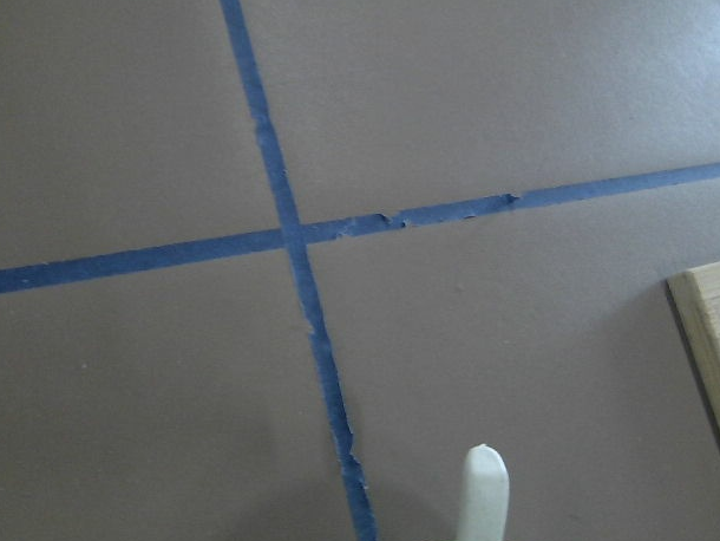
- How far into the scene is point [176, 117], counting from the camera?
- 0.262 m
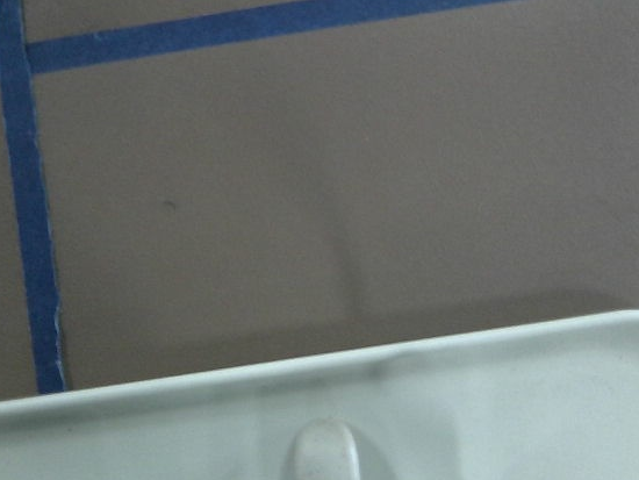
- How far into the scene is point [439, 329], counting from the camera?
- 0.162 m
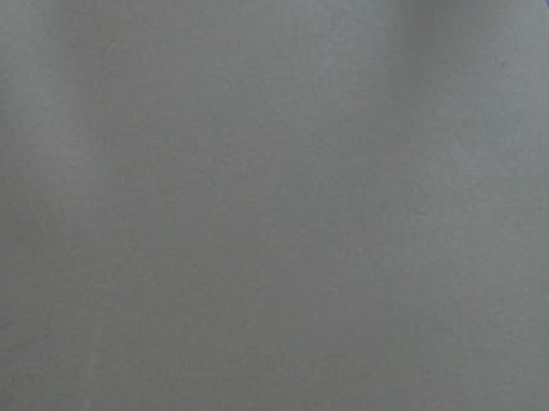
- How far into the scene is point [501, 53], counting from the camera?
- 0.494 m
